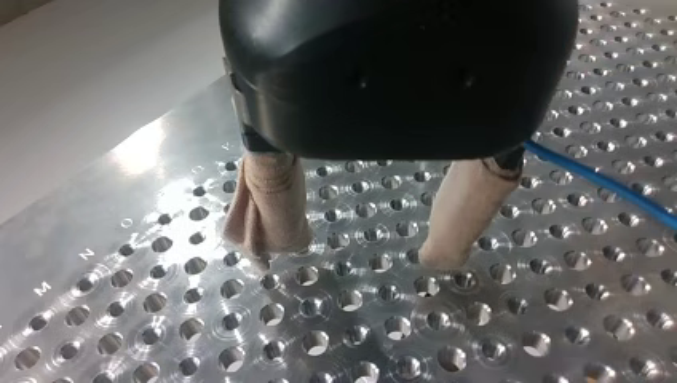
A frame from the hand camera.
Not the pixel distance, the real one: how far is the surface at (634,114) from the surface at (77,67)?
A string stretched from the surface at (634,114) to the surface at (77,67) would measure 0.324 metres.
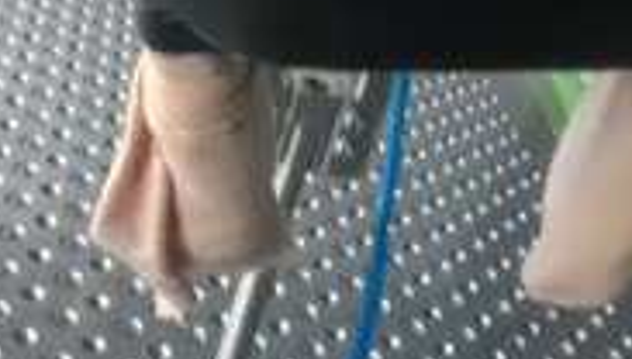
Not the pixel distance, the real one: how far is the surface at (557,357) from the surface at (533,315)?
A string stretched from the surface at (557,357) to the surface at (533,315) would measure 0.022 metres.
